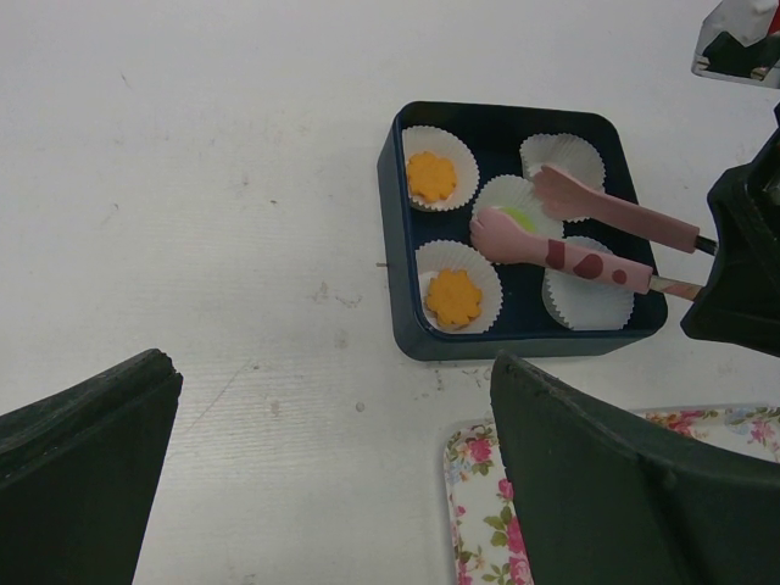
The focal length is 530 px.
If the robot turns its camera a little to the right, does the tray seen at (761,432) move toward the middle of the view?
yes

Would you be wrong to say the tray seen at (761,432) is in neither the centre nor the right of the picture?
yes

